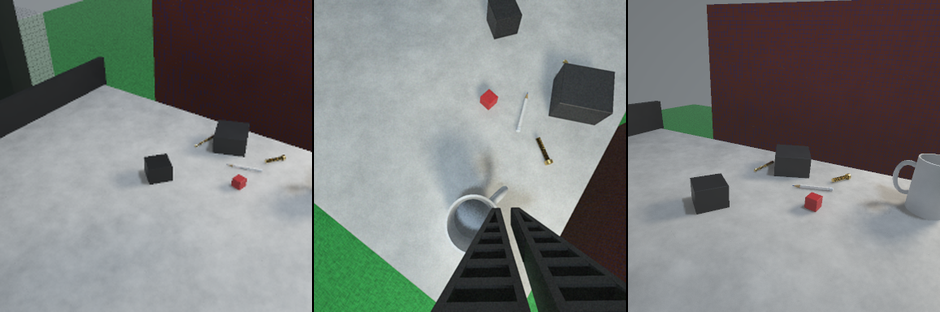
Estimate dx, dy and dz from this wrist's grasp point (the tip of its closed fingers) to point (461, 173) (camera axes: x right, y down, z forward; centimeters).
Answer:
(-3.9, -0.5, 24.8)

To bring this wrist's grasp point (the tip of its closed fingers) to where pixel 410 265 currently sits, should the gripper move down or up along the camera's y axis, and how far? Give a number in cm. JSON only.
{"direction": "down", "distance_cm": 15.3}

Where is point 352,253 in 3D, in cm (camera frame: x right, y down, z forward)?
(-70.3, 58.4, 114.0)

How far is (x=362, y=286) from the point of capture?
1.098 m

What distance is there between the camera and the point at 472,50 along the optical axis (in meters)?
0.441

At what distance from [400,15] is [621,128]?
1276 mm

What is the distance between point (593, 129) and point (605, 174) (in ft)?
2.526

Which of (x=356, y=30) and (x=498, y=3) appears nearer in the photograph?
(x=498, y=3)

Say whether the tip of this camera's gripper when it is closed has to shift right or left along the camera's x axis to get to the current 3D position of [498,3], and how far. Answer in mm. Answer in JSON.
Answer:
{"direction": "right", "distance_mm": 38}

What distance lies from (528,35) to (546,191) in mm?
363

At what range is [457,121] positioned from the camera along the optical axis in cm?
39.8

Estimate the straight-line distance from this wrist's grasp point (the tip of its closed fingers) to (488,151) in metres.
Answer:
0.264

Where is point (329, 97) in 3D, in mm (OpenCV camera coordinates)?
(-305, -127, 414)

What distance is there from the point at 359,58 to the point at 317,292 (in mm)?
1351

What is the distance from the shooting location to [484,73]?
426 millimetres

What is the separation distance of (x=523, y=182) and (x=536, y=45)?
1.057 ft

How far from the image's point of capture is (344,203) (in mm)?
359

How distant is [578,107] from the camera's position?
1.141 ft

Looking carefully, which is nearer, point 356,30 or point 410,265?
point 410,265

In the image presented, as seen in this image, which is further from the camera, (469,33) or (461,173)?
(469,33)

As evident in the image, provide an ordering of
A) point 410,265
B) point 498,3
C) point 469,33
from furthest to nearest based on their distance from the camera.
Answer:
point 469,33 → point 498,3 → point 410,265

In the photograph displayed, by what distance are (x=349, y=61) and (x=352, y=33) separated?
0.077 m

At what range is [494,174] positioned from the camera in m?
0.371

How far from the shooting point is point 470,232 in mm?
341

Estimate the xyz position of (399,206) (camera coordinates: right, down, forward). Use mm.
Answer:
(-132, 95, 357)

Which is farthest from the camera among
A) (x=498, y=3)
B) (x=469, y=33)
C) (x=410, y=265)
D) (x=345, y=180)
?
(x=469, y=33)

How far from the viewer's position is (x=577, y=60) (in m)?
0.432
